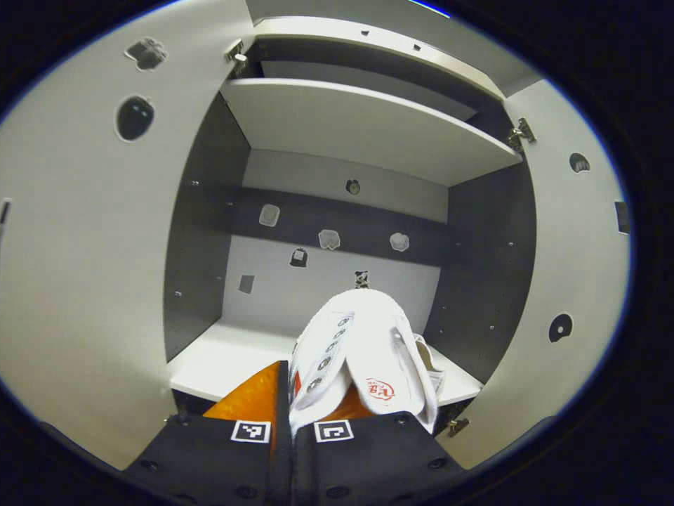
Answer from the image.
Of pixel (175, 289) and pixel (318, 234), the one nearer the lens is pixel (175, 289).
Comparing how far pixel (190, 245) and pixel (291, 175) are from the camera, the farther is pixel (291, 175).
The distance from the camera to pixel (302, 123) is 32.0 cm.
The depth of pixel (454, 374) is 32.7 cm.
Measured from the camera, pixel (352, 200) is 47.7 cm away.
